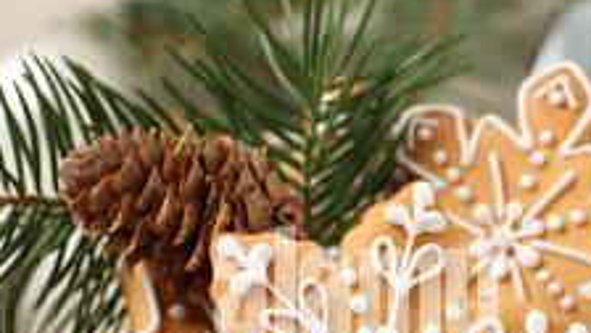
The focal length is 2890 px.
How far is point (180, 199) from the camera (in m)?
0.42
